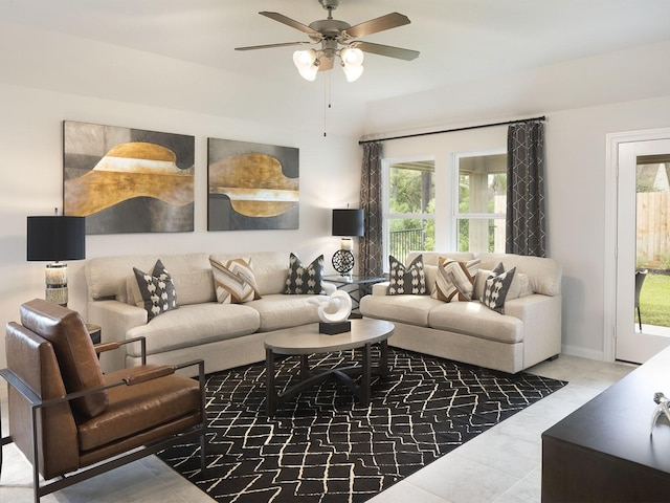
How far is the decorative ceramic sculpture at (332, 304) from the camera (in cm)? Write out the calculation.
Opposite edges: (316, 307), (352, 307)
True size ≈ 27.3 cm
Size in the image = 352 − 316 = 36 px
Focal length ≈ 530 px
Depth = focal length × true size / size in the image = 530 × 27.3 / 36 = 401.9 cm
